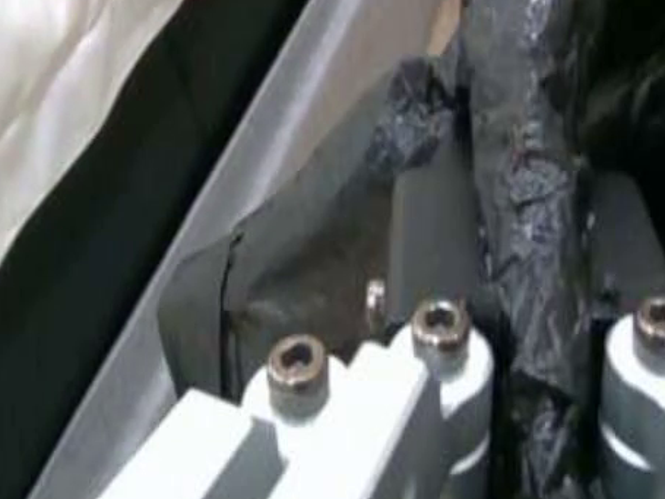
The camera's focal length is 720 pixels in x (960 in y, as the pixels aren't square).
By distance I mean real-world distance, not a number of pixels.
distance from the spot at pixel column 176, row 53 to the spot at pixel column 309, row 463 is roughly 0.498 metres
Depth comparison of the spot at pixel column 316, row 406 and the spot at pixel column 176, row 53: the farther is the spot at pixel column 176, row 53.
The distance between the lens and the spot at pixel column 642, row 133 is 0.164 metres.
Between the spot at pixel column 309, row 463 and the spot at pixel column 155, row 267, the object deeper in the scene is the spot at pixel column 155, row 267.
